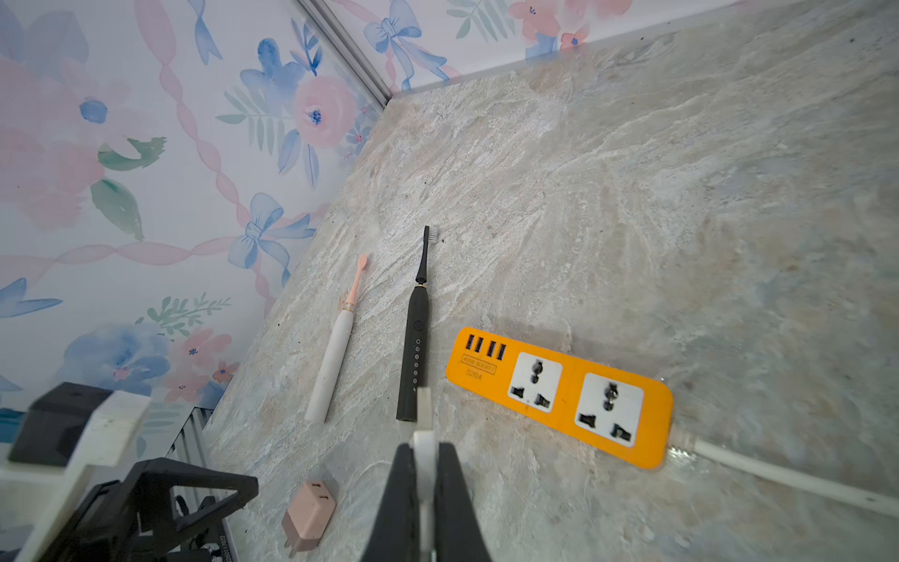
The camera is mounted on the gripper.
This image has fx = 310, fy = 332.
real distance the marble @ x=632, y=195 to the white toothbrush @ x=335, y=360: 36 cm
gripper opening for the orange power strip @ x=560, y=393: 5 cm
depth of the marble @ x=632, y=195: 28 cm
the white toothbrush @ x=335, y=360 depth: 40 cm
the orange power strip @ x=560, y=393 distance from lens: 22 cm
